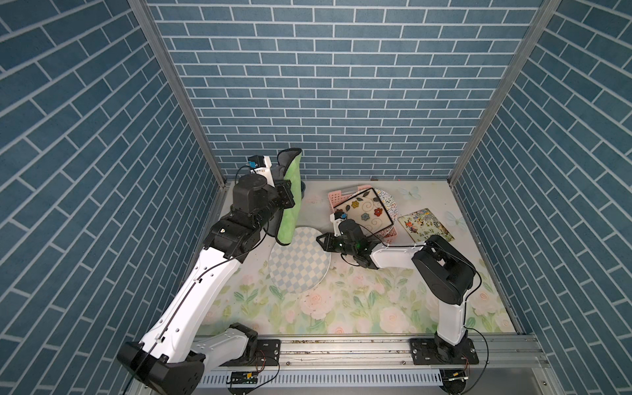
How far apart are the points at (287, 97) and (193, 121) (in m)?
0.401
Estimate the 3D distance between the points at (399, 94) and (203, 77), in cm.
72.5
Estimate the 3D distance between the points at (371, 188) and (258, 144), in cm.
55.1
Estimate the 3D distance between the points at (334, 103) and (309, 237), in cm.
53.4
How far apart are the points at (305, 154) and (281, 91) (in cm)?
31.2
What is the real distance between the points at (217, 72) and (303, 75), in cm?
30.6
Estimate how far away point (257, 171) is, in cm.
57.0
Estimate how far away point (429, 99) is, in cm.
94.4
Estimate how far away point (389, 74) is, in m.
0.869
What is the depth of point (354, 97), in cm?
93.5
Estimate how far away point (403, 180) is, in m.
1.278
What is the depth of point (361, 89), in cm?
91.1
